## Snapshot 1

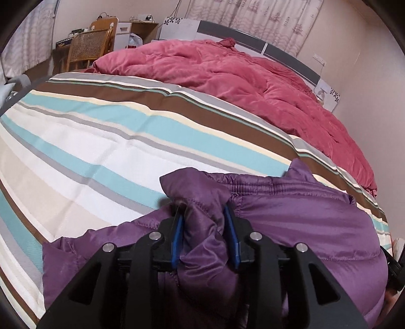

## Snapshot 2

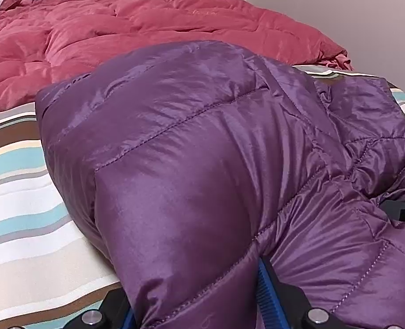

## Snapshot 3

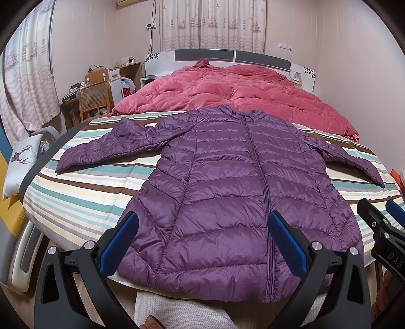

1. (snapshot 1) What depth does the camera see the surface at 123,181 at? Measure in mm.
The distance from the camera to the surface at 123,181 is 124 millimetres.
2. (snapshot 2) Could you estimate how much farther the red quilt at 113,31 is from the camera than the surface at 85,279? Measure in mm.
From the viewpoint, the red quilt at 113,31 is farther than the surface at 85,279 by approximately 489 millimetres.
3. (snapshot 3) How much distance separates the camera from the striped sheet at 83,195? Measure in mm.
The striped sheet at 83,195 lies at roughly 291 millimetres from the camera.
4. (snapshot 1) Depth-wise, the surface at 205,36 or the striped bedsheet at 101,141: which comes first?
Checking the surface at 205,36 against the striped bedsheet at 101,141, the one with less depth is the striped bedsheet at 101,141.
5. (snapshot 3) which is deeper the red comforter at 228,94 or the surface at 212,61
Measured from the camera, the farther of the red comforter at 228,94 and the surface at 212,61 is the surface at 212,61.
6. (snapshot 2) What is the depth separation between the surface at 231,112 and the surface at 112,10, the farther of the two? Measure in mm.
Relative to the surface at 231,112, the surface at 112,10 is further back by 730 millimetres.
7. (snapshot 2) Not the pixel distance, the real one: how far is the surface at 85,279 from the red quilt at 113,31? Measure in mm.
The distance separating the surface at 85,279 and the red quilt at 113,31 is roughly 682 millimetres.
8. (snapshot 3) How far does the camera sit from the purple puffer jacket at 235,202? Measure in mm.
In camera coordinates, the purple puffer jacket at 235,202 has a depth of 247 millimetres.
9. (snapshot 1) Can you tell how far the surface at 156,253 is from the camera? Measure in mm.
By my estimate, the surface at 156,253 is 64 millimetres from the camera.
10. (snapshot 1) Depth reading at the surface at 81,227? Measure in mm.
The surface at 81,227 sits 87 millimetres from the camera.
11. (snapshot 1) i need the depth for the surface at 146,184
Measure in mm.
The camera is separated from the surface at 146,184 by 130 millimetres.
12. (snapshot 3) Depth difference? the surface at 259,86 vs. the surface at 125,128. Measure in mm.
The extra depth of the surface at 259,86 over the surface at 125,128 is 430 millimetres.
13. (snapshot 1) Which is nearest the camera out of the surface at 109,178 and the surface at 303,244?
For the surface at 109,178 versus the surface at 303,244, closer to the camera is the surface at 303,244.
